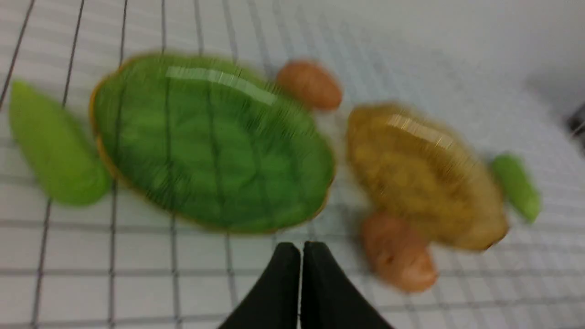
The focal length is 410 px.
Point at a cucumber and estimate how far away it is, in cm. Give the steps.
Position in the image: (67, 167)
Opposite edges: (14, 81), (89, 203)
Size in the image = sqrt((89 - 14)^2 + (203 - 81)^2) = 143 px
Physical size ≈ 11.7 cm
Depth = focal length * physical size / size in the image = 410 * 11.7 / 143 = 33.5 cm
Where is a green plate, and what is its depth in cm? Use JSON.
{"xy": [210, 142], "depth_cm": 43.0}
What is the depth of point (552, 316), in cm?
52.2
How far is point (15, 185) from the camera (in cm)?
31.8
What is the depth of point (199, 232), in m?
0.37
